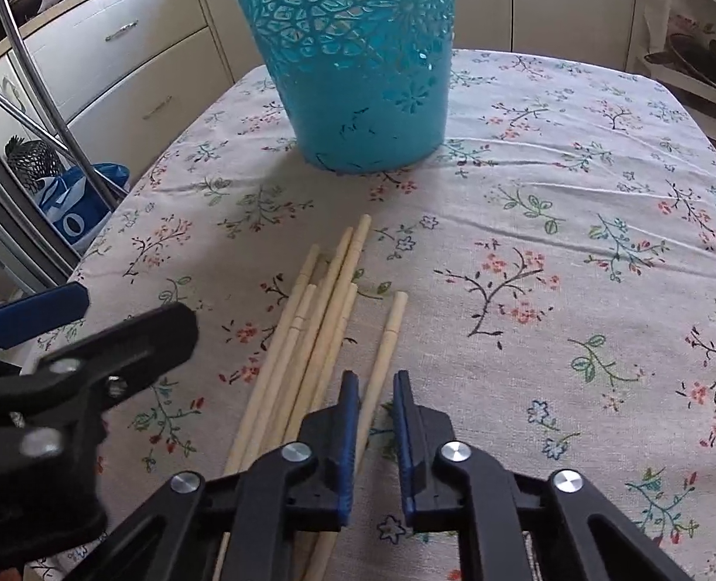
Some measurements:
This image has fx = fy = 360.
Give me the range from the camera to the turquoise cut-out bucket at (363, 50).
14.3cm
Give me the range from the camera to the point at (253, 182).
22.6cm
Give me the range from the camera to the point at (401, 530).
9.9cm
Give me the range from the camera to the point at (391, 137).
18.9cm
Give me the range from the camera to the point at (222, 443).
12.6cm
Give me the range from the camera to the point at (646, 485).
8.4cm
